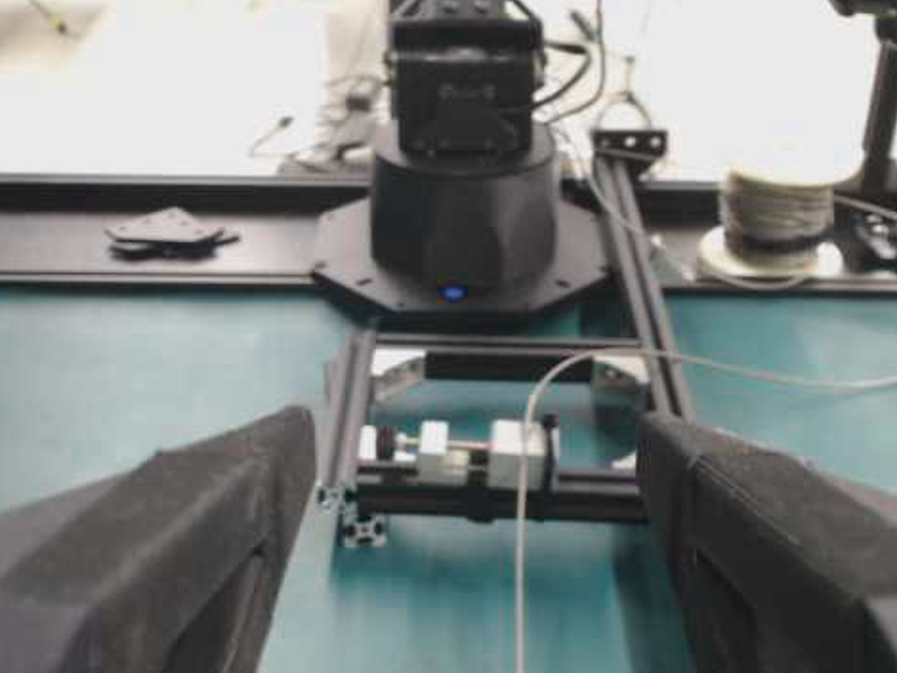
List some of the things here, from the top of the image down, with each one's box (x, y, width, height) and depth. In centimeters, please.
wire spool: [699, 158, 145, 120]; 82.4 cm
black aluminum frame: [319, 332, 328, 192]; 57.8 cm
small metal bracket: [370, 347, 58, 57]; 67.7 cm
small metal bracket: [592, 355, 59, 51]; 68.7 cm

